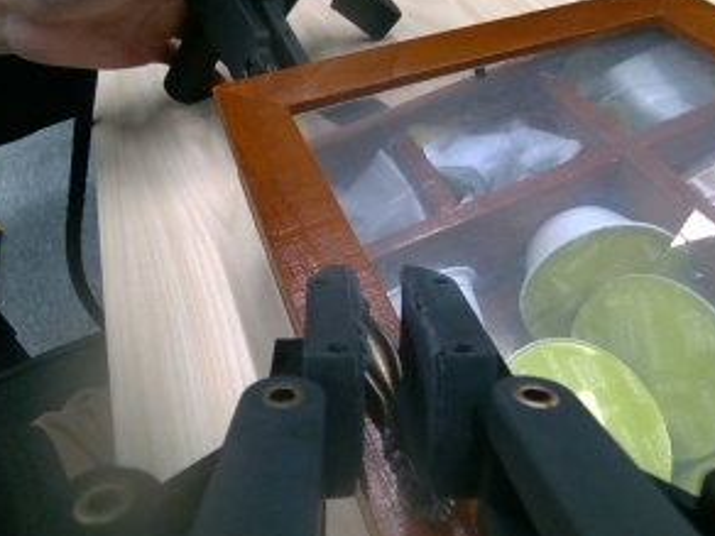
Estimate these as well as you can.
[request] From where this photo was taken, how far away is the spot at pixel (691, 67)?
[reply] 8.5 in
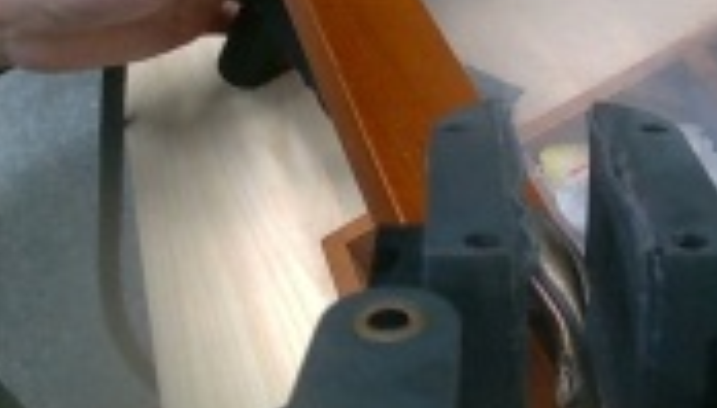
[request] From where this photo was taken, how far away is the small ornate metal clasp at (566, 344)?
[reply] 4.3 in
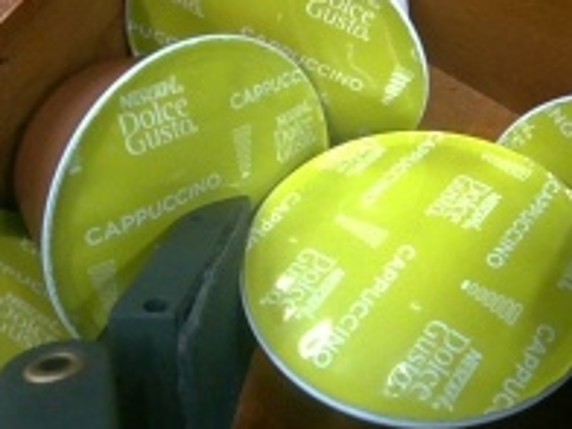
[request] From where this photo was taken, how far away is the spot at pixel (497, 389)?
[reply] 2.8 in
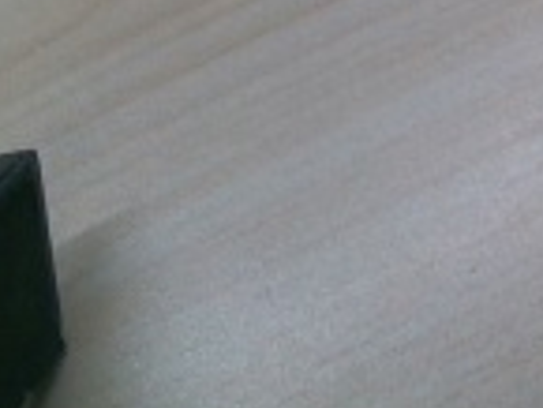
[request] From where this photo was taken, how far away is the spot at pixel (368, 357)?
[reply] 4.0 in
